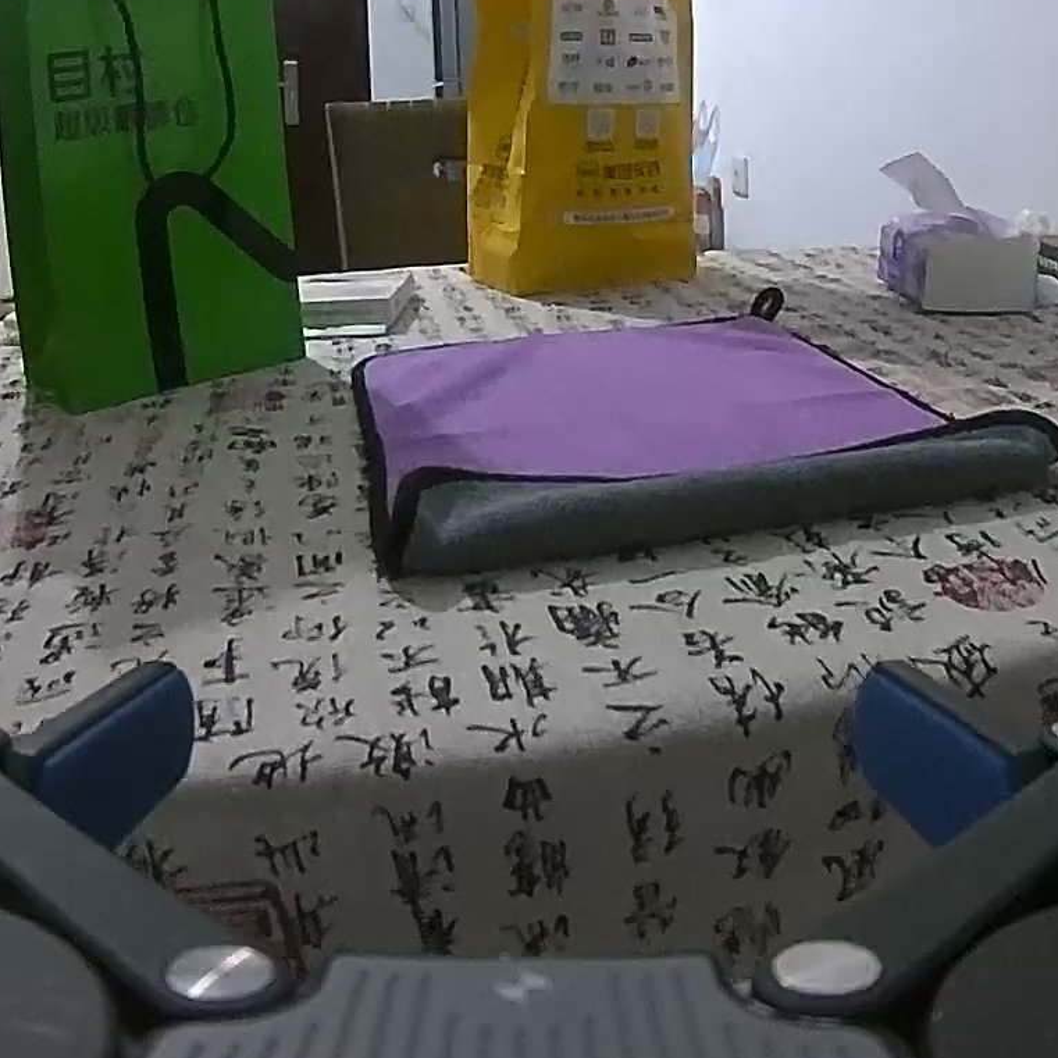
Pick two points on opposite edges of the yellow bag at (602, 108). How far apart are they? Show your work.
Physical size: about 19.6 cm
Edge pixels: (467, 110), (691, 107)
Size in the image = sqrt((691 - 467)^2 + (110 - 107)^2) = 224 px
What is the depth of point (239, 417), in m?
0.558
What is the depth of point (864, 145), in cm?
170.3
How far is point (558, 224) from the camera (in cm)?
84.7
